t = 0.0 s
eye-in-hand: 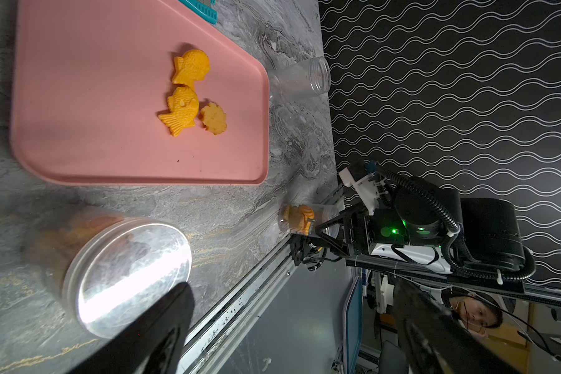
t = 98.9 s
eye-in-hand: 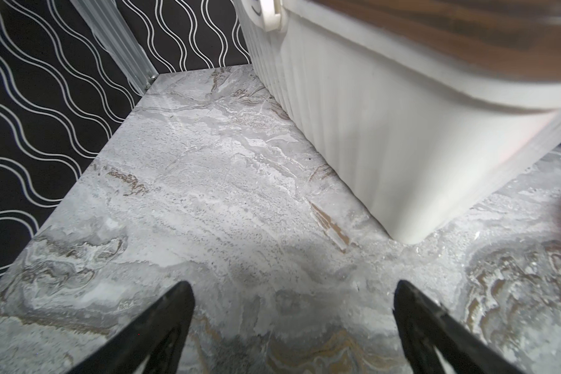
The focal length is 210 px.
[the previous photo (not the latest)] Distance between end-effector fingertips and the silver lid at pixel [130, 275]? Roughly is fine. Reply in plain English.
I'd put it at 4 inches.
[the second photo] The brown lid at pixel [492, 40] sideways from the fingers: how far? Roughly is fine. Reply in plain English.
It's 2 inches right.
